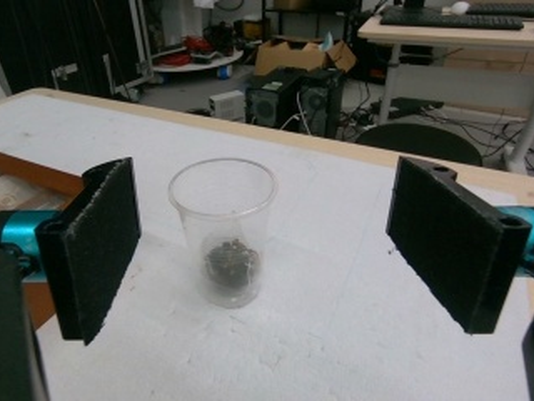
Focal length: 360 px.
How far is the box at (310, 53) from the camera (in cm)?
262.5
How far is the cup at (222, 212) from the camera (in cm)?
26.2
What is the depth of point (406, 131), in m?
1.026
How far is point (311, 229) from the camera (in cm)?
33.9
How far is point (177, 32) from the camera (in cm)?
288.3
